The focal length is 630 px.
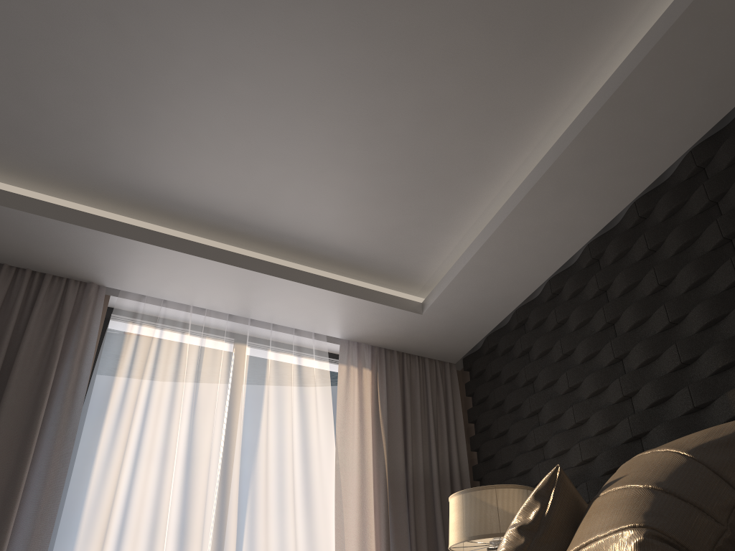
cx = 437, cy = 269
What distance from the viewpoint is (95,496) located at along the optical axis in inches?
123

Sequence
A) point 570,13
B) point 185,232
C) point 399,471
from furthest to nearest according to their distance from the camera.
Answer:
point 399,471
point 185,232
point 570,13

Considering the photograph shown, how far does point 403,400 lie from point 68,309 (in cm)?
215

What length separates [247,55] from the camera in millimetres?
2562

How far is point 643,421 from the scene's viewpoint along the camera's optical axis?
2.90 m

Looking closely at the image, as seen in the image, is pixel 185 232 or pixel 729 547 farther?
pixel 185 232

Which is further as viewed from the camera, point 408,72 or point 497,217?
point 497,217

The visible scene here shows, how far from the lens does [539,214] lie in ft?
10.8

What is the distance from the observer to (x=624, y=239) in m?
3.25

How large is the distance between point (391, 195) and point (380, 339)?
1368mm

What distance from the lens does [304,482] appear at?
3778mm

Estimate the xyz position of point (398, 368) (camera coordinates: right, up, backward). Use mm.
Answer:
(-277, -703, -4472)

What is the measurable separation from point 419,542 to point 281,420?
115 cm

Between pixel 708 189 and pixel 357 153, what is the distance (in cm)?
162

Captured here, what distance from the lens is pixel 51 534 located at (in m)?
2.90

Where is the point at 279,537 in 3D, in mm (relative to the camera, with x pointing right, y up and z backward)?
(-882, -1498, -3531)

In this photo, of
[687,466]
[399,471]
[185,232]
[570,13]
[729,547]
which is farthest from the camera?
[399,471]

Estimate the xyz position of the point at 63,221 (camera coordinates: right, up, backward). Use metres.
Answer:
(-1.84, 0.24, -3.11)

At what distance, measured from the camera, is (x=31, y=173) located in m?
3.06

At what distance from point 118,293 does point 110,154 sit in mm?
1072

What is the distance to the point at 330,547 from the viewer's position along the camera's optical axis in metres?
3.66

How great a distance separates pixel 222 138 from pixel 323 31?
0.79 meters

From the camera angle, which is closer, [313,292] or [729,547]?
[729,547]
